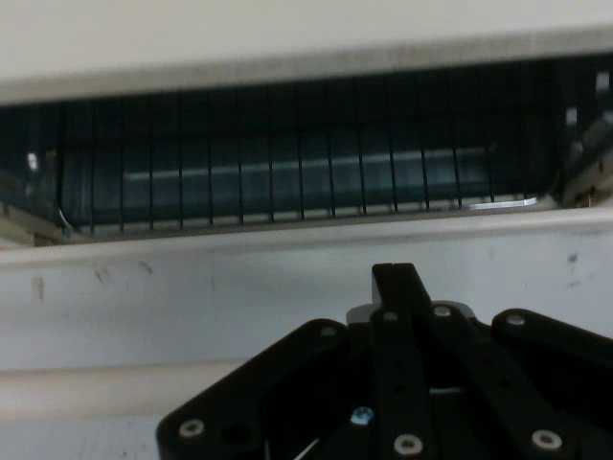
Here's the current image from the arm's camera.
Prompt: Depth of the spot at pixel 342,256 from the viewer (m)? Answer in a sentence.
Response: From the lens, the spot at pixel 342,256 is about 0.488 m away.

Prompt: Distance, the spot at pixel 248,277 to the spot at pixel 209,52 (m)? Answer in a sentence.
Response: The spot at pixel 209,52 lies at a distance from the spot at pixel 248,277 of about 0.326 m.

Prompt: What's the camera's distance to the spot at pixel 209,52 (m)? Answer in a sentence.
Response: In camera coordinates, the spot at pixel 209,52 has a depth of 0.184 m.

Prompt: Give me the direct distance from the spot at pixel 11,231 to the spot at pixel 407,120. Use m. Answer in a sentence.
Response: The vector from the spot at pixel 11,231 to the spot at pixel 407,120 has a length of 0.319 m.

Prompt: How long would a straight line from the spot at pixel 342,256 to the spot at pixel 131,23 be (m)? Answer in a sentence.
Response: From the spot at pixel 342,256 to the spot at pixel 131,23 it is 0.323 m.

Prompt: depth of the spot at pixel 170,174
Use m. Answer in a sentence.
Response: The camera is separated from the spot at pixel 170,174 by 0.500 m.

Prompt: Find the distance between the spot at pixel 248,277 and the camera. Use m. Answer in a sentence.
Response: Along the camera's viewing axis, the spot at pixel 248,277 is 0.494 m out.

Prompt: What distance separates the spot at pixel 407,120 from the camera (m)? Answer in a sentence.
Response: From the viewpoint of this photo, the spot at pixel 407,120 is 0.486 m away.

